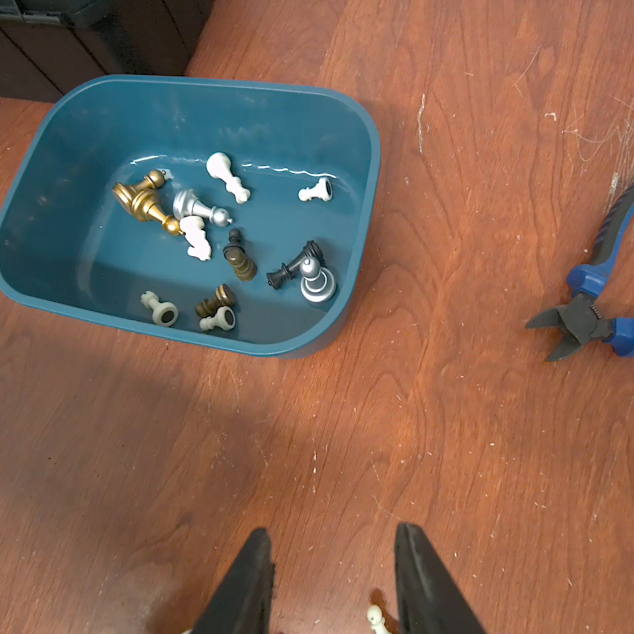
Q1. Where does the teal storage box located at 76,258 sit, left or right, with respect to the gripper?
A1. Left

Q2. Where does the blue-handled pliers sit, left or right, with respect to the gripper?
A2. Right

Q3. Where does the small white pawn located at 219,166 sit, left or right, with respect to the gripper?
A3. Left

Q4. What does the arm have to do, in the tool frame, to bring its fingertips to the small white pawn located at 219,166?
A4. Left by 3.8 inches, up by 2.6 inches, forward by 10.1 inches

